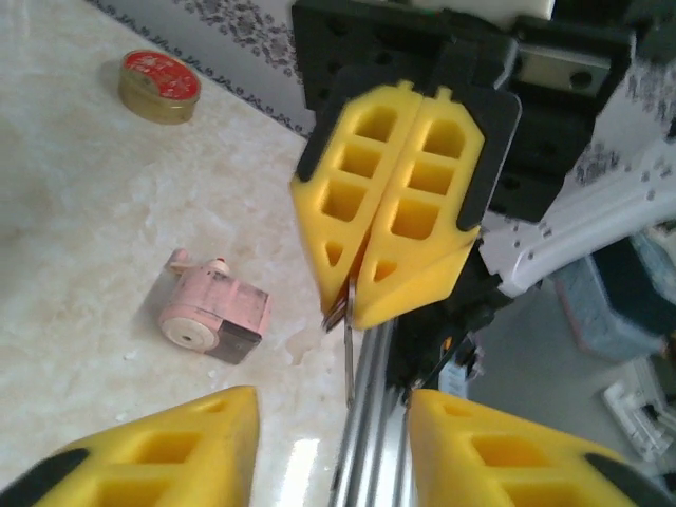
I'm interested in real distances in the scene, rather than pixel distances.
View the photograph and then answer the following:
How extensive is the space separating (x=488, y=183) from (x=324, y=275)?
0.049 metres

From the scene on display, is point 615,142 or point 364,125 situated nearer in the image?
point 364,125

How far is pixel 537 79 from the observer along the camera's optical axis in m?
0.130

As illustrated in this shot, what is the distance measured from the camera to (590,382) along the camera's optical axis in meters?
0.697

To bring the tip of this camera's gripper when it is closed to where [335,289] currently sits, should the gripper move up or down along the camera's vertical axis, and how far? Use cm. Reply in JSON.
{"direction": "up", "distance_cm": 2.5}

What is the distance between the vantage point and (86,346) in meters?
0.349

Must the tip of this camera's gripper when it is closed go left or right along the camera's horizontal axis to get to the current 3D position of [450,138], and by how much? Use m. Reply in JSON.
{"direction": "right", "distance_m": 0.030}

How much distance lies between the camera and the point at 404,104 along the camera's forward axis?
11.5cm

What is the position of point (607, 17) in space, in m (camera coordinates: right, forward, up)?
(0.113, 0.168, 0.097)

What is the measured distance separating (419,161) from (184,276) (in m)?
0.323

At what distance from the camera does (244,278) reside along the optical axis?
46.8cm

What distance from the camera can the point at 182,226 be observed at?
46.7cm

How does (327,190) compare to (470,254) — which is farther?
(470,254)

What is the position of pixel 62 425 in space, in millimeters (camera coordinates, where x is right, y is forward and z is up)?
(-206, 311, -130)

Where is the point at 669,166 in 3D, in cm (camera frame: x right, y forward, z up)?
(28.5, 34.8, 7.4)

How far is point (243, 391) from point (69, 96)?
0.549m

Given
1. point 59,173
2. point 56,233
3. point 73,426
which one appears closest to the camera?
point 73,426

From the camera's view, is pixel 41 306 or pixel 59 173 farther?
pixel 59 173

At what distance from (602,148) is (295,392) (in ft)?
2.071

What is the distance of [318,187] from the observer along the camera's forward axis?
0.113 m

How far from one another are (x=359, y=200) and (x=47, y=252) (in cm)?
37.8

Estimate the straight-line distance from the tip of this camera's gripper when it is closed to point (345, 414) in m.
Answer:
0.366

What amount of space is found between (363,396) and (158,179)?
0.345 metres

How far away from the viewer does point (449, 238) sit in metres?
0.106

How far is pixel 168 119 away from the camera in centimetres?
54.1

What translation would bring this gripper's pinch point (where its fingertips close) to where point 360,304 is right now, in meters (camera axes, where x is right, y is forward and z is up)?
(0.005, 0.015, 0.021)

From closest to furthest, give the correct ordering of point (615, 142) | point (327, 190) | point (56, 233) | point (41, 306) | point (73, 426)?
1. point (327, 190)
2. point (73, 426)
3. point (41, 306)
4. point (56, 233)
5. point (615, 142)
